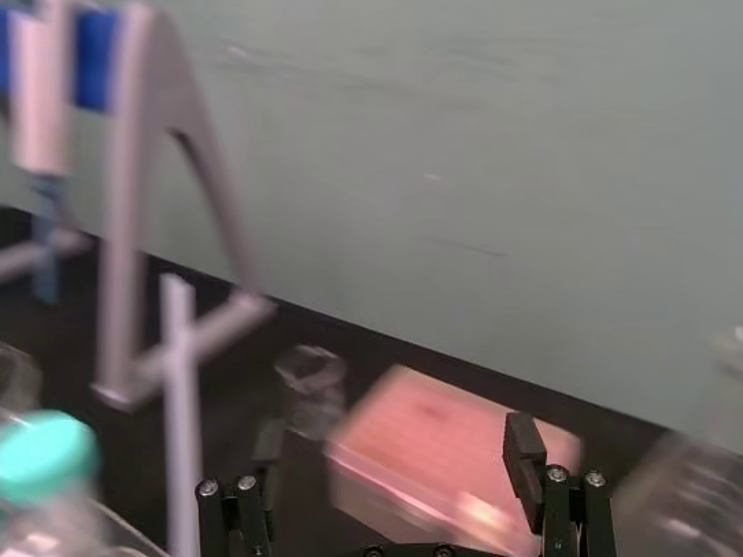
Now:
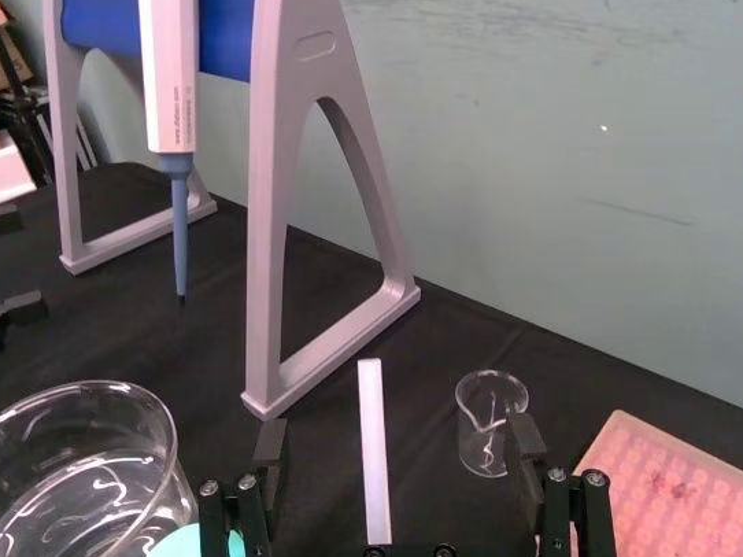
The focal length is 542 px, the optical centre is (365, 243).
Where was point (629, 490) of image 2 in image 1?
[398, 416]
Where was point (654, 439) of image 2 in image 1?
[425, 383]
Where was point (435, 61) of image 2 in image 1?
[297, 119]
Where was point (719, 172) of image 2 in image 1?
[517, 210]
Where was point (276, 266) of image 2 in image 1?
[133, 266]
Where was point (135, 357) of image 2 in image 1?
out of view
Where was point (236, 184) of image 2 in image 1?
hidden
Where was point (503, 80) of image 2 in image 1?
[353, 136]
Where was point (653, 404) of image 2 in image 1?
[447, 377]
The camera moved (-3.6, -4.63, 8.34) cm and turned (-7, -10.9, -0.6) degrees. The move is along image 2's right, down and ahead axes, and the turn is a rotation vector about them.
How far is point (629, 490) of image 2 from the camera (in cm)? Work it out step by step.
Match in image 1: (398, 416)
Lens distortion: small
With the camera's turn undone = (398, 416) rotated by (7, 10.9, 0.6) degrees = (500, 350)
Shift in y = 350 − 490 = -140 px
Pixels from centre = 350 − 243 = 107 px
Depth = (focal length × move down − pixels from centre × move ahead) / shift = (542 × (-4.63) − 107 × 8.34) / (-140) = (-2509.46 − 892.38) / (-140) = -3401.84 / (-140) = 24.3 cm
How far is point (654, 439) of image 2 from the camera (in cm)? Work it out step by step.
Match in image 1: (425, 383)
Lens distortion: small
With the camera's turn undone = (425, 383) rotated by (7, 10.9, 0.6) degrees = (529, 319)
Shift in x = 529 − 654 = -125 px
Pixels from centre = 529 − 365 = 164 px
Depth = (focal length × move right − pixels from centre × move ahead) / shift = (542 × (-3.6) − 164 × 8.34) / (-125) = (-1951.2 − 1367.76) / (-125) = -3318.96 / (-125) = 26.6 cm
